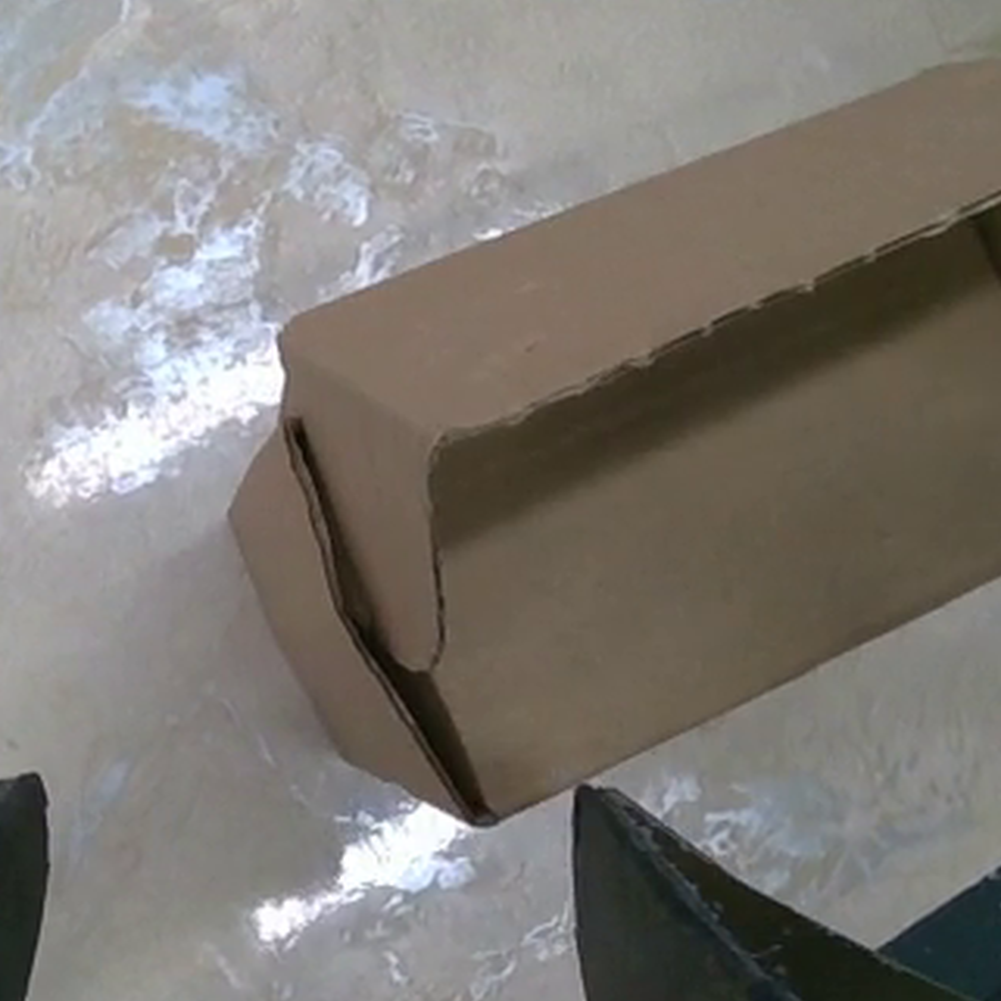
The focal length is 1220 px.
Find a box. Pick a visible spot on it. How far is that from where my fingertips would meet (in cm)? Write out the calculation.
Where the fingertips would meet: at (304, 813), depth ≈ 14.8 cm
Box: at (618, 463), depth ≈ 16.4 cm
Ahead = object depth - fingertip depth = 16.4 - 14.8 = 1.6 cm
Right of the fingertips ≈ 4.1 cm
Down from the fingertips ≈ -4.4 cm
Total distance = √(ahead² + right² + down²) = √(1.6² + 4.1² + (-4.4)²) = 6.2 cm
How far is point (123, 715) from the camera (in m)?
0.251
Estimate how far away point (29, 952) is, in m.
0.140
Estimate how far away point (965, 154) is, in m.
0.132
